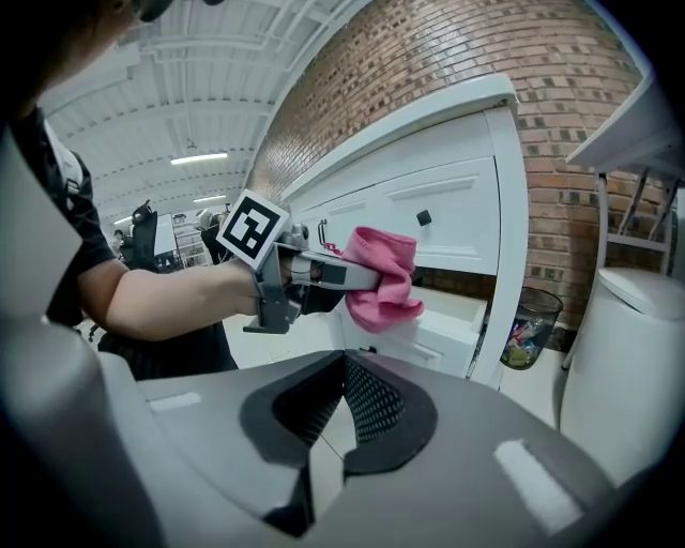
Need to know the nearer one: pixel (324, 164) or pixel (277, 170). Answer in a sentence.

Pixel (324, 164) is the nearer one.

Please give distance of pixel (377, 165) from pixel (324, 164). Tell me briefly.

Roughly 20.4 centimeters.

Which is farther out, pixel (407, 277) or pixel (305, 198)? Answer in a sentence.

The farther one is pixel (305, 198).

